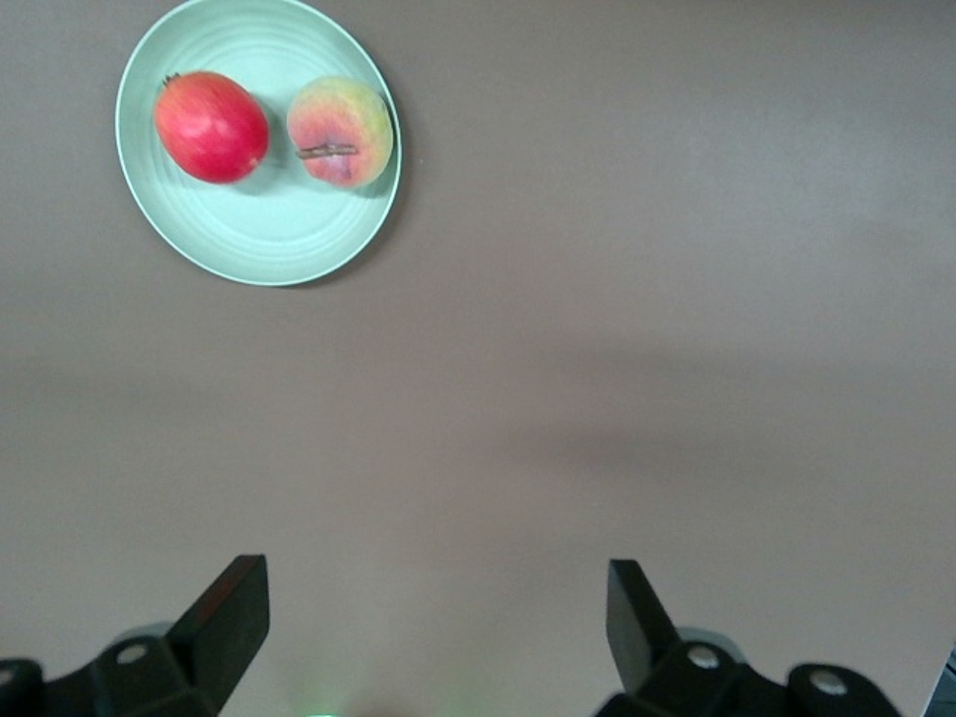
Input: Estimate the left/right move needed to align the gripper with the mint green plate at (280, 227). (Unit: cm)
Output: left by 16.0cm
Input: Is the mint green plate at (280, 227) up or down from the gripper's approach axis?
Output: up
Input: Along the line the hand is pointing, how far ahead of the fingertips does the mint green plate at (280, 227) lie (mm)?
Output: 353mm
